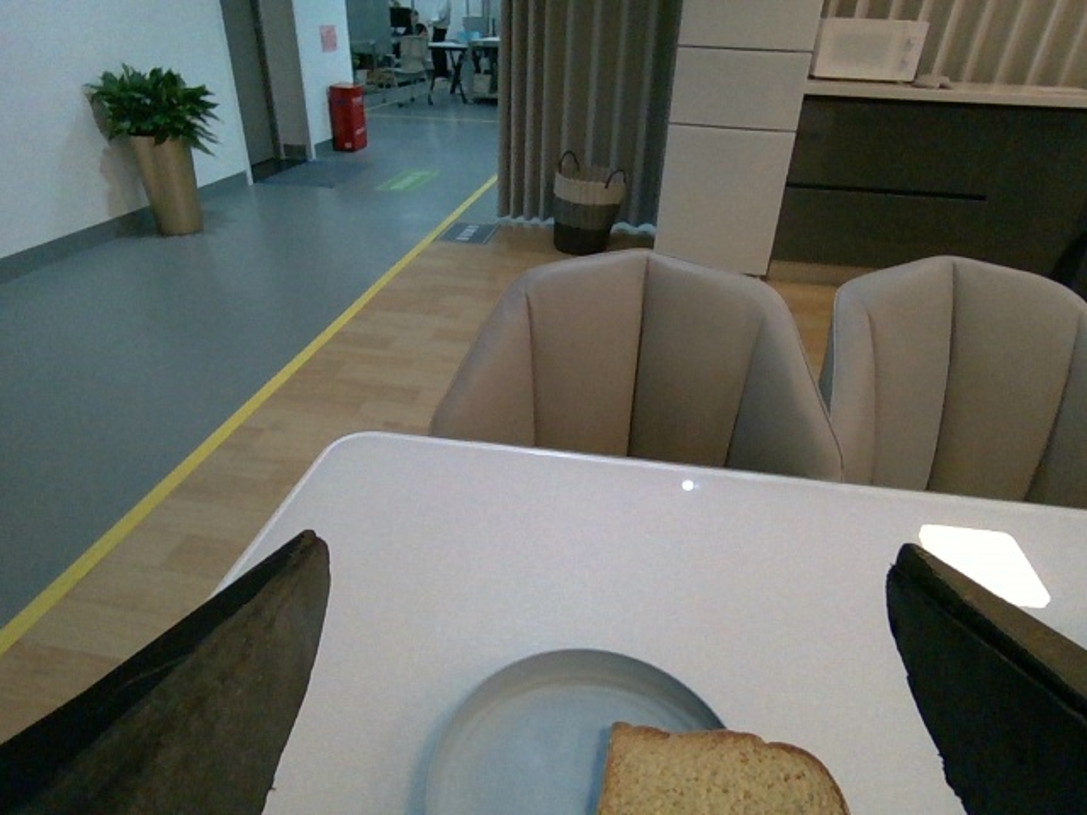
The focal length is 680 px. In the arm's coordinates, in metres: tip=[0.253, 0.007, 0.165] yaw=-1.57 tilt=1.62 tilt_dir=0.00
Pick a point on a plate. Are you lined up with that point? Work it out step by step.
Plate: pixel (518, 730)
Going straight down, the gripper lands: below the image
Gap right in the image: about -0.013 m
Gap up in the image: about 0.236 m
Image right, in the arm's axes = (cos(yaw), sin(yaw)) = (cos(-1.57), sin(-1.57)) = (0.001, -1.000)
Image up, in the arm's axes = (-sin(yaw), cos(yaw)) = (1.000, 0.001)
Move = gap right * image right + gap up * image up = -0.013 * (0.001, -1.000) + 0.236 * (1.000, 0.001) = (0.236, 0.013) m
Goal = tip + move = (0.253, 0.007) + (0.236, 0.013) = (0.489, 0.020) m
Distance to move = sqrt(0.236^2 + 0.013^2) = 0.236 m
Lined up (within 0.02 m)? 0.236 >= 0.02, so no
